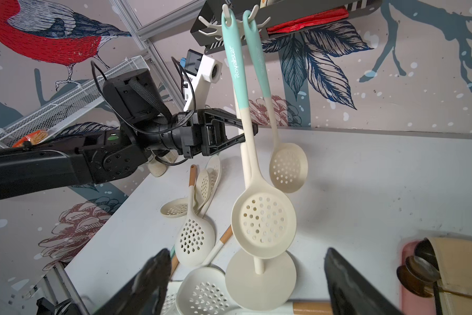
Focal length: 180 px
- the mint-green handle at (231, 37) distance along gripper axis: 180 millimeters
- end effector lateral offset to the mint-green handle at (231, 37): left 18 millimeters
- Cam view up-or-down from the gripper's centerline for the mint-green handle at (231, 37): up
